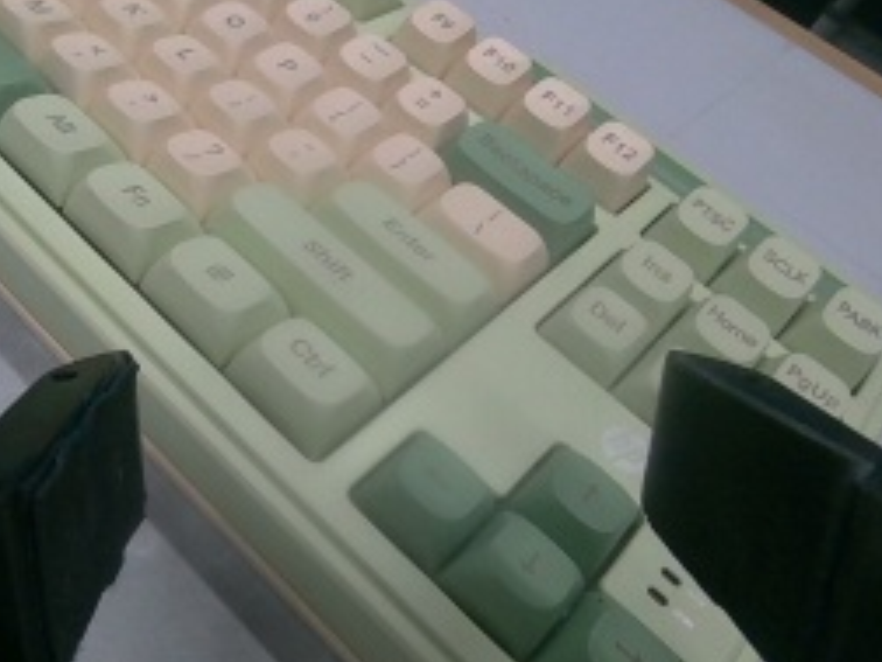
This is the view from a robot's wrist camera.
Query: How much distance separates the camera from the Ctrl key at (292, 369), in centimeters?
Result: 12.8 cm.
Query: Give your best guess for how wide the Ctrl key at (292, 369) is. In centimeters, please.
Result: 2.1 cm.
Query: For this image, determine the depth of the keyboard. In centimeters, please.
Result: 15.7 cm.
